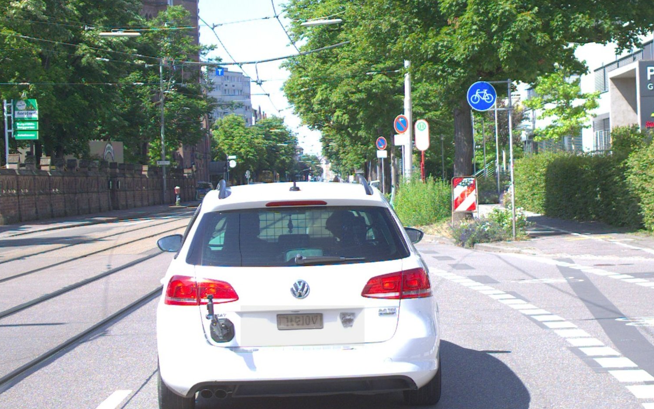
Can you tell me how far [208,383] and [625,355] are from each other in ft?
16.0

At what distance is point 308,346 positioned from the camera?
811 cm

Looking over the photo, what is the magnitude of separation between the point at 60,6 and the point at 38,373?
6019cm

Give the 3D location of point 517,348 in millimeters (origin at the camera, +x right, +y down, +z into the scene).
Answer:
(1594, 1198, 12537)

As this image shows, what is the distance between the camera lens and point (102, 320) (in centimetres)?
1651

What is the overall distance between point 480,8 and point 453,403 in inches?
876

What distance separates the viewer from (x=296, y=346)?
314 inches

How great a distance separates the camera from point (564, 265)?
76.1 feet

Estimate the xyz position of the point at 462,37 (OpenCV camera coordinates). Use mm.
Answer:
(2860, -3485, 31455)

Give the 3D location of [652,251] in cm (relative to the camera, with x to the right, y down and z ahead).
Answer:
(546, 78, 2509)

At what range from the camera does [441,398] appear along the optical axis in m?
8.17

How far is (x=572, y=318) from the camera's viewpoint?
581 inches

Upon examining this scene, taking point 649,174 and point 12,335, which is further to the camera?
point 649,174

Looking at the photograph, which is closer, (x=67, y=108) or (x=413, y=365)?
(x=413, y=365)

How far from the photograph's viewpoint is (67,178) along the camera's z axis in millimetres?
70666

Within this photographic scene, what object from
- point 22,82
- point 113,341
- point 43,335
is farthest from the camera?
point 22,82

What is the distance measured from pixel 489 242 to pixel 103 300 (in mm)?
13063

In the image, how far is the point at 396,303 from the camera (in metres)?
8.11

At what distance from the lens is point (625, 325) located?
14.2 meters

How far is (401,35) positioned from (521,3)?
4040 millimetres

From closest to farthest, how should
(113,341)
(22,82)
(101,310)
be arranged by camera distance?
(113,341) < (101,310) < (22,82)

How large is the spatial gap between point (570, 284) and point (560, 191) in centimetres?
2578

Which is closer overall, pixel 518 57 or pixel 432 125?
pixel 518 57
